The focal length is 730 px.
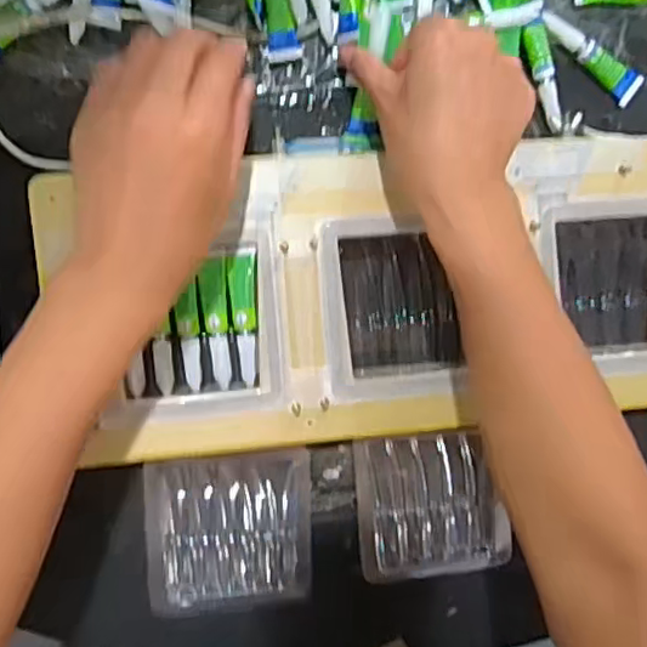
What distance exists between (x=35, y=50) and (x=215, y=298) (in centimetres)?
17.9

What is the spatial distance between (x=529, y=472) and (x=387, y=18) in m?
0.276

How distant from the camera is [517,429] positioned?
37.0 cm

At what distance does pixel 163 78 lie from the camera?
1.068ft

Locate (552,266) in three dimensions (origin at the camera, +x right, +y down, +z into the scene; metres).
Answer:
(0.141, -0.035, 0.450)

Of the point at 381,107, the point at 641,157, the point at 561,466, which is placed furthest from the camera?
the point at 641,157

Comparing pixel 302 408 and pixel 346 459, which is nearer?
pixel 302 408

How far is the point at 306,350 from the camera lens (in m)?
0.436

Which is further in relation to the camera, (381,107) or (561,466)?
(381,107)

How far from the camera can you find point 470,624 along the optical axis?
50.5cm

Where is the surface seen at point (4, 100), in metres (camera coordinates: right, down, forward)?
(-0.188, -0.131, 0.429)

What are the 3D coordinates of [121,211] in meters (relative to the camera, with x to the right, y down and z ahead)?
(-0.090, -0.050, 0.326)

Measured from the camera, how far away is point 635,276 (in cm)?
46.7

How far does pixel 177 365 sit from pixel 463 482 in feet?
0.680

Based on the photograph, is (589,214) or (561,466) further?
(589,214)

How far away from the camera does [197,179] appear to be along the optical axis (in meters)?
0.328

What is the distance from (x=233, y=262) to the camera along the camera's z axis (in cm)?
42.5

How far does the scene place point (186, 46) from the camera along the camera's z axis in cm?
33.9

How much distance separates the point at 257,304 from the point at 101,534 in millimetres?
188

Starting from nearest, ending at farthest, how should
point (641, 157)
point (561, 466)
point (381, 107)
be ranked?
point (561, 466) → point (381, 107) → point (641, 157)

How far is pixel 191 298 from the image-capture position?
0.424 metres

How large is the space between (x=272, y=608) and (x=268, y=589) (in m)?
0.013

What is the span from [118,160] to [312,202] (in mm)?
132
